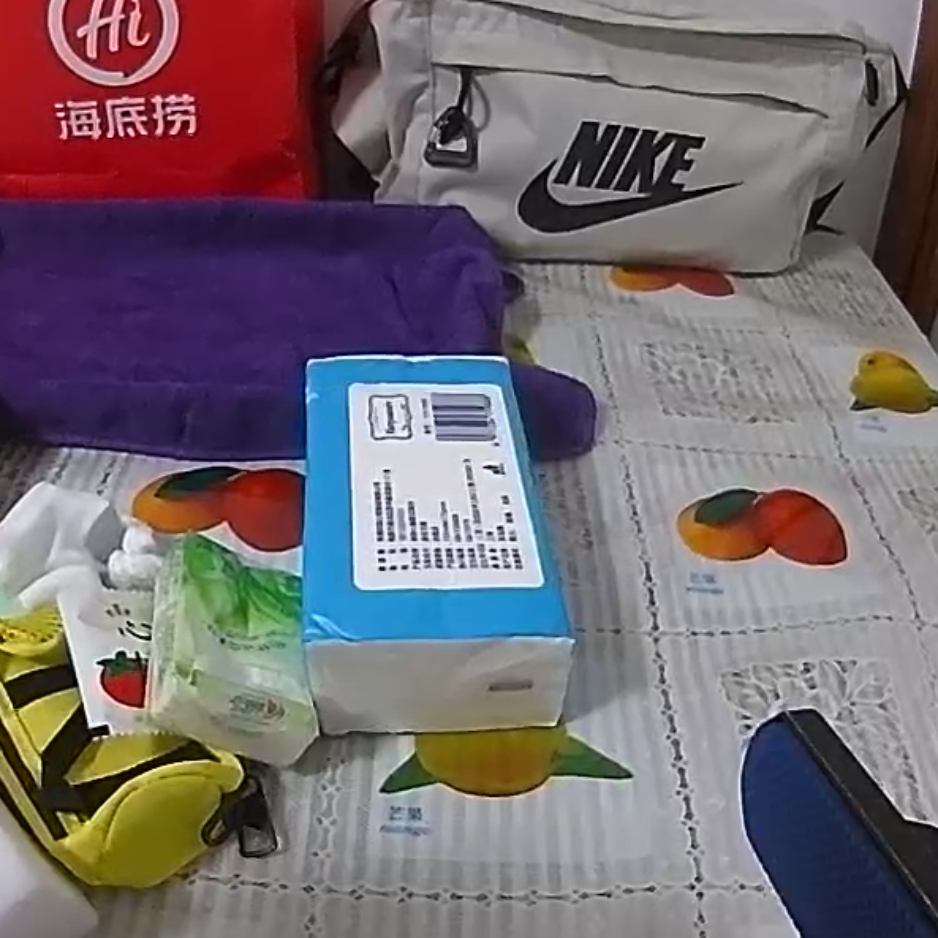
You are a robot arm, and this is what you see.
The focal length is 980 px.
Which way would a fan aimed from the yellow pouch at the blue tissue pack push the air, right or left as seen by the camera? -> Right
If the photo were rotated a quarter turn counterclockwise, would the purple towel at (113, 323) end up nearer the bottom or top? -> Bottom
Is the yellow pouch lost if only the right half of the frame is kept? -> Yes
